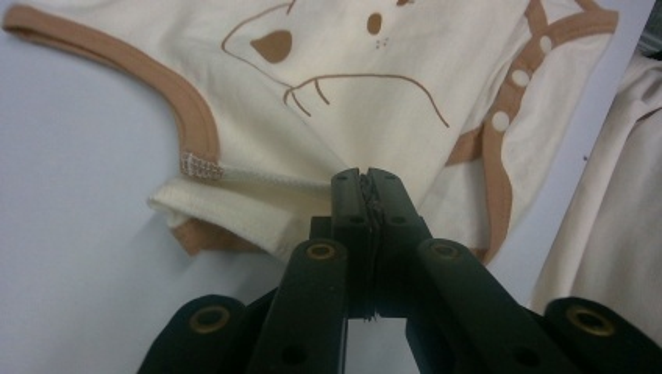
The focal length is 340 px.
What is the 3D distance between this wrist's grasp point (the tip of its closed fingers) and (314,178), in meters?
0.02

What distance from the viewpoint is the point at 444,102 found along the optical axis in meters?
0.14

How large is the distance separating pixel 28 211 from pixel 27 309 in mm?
38

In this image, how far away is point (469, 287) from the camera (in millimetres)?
62

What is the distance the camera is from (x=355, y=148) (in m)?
0.14

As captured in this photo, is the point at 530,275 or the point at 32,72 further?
the point at 32,72

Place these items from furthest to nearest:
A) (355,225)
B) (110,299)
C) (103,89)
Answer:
(103,89), (110,299), (355,225)

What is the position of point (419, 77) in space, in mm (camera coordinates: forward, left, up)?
(148, -38, 48)

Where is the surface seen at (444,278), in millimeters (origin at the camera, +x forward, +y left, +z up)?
(65, -22, -17)

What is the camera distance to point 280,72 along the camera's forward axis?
6.20 inches

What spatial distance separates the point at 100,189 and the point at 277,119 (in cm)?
7.9

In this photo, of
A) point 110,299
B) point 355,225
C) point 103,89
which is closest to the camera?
point 355,225

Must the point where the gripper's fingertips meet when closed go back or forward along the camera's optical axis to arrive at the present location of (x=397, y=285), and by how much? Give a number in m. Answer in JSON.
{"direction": "back", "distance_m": 0.033}

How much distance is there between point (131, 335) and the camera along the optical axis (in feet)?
0.39

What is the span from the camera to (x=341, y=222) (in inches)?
3.15

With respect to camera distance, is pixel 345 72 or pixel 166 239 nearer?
pixel 166 239

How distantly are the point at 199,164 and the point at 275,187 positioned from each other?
2.8 cm

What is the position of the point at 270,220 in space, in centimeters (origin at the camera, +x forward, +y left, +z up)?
(11.2, 2.0, -1.1)

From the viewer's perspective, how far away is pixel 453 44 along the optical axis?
15.8cm

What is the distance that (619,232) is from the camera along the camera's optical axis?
0.17 m

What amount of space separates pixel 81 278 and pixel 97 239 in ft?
0.05

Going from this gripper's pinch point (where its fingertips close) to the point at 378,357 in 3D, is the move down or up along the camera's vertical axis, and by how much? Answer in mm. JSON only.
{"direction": "down", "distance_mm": 54}

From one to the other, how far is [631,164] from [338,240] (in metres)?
0.20

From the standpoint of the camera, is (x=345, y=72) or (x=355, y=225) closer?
(x=355, y=225)

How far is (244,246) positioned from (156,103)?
83mm

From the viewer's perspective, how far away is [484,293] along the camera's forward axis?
60 millimetres

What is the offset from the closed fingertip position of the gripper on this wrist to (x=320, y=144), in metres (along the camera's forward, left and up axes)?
(0.012, 0.013, 0.023)
